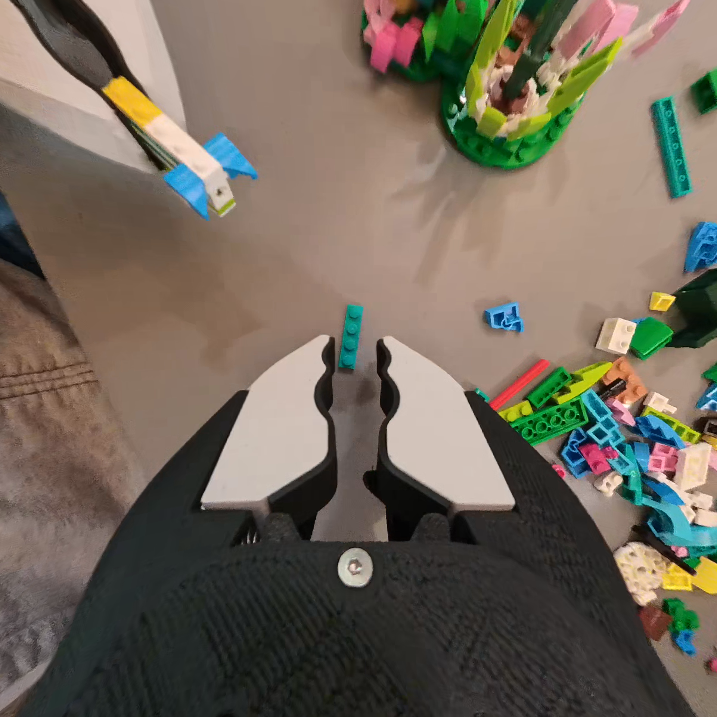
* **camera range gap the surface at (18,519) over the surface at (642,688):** 12 centimeters
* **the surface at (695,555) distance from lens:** 16 centimeters
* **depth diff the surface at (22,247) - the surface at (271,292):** 9 centimeters
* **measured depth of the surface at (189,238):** 15 centimeters
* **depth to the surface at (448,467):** 7 centimeters
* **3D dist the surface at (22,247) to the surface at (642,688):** 39 centimeters
